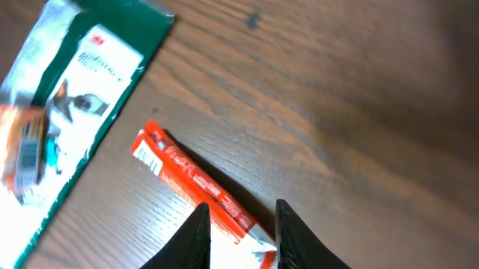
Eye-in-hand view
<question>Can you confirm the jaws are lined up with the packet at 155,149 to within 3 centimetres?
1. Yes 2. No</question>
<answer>2</answer>
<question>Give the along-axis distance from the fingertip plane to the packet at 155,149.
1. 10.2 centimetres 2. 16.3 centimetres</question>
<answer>1</answer>
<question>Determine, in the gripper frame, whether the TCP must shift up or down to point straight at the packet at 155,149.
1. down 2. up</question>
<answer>1</answer>
